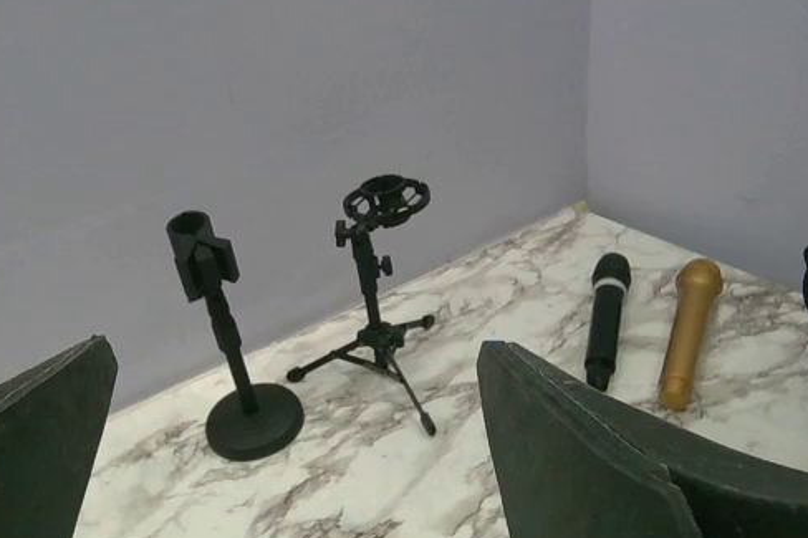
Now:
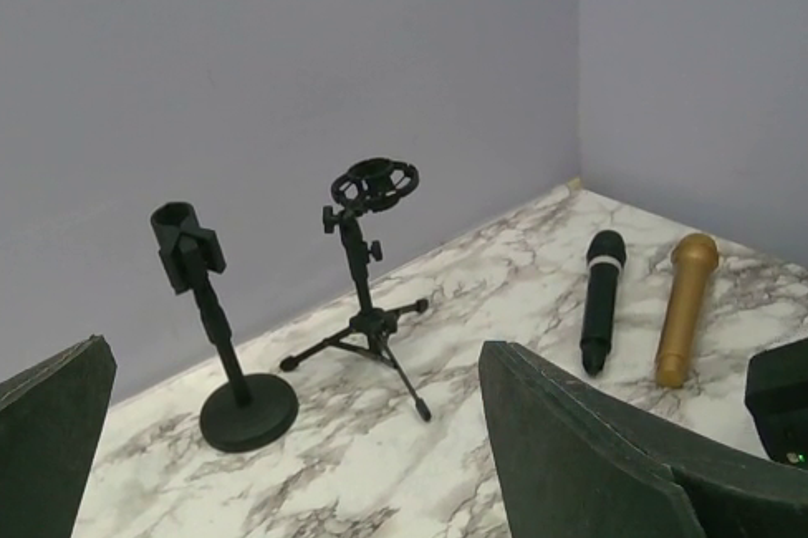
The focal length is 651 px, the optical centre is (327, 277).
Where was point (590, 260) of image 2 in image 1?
[595, 282]
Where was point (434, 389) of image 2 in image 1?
[439, 404]
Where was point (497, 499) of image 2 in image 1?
[500, 513]
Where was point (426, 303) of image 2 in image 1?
[432, 319]
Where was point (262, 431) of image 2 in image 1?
[268, 440]
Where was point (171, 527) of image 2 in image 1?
[175, 532]
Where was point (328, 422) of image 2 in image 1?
[333, 434]
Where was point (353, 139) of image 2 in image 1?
[365, 156]
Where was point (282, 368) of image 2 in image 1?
[288, 378]
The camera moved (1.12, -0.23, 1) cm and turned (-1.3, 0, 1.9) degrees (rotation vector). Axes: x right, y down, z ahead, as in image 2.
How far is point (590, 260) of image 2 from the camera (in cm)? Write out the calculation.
Match in image 1: (595, 282)
Lens distortion: small
Without the rotation = (595, 282) rotated by (1.3, 0, -1.9) degrees = (595, 258)
Shift in x = 595 - 590 = 5 px, too small to triangulate
Depth by eye: about 77.8 cm
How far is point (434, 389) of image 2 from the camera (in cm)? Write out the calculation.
Match in image 1: (439, 404)
Lens distortion: small
Without the rotation = (439, 404) rotated by (1.3, 0, -1.9) degrees = (442, 385)
Shift in x = 442 - 434 = 8 px, too small to triangulate
Depth by eye: about 69.0 cm
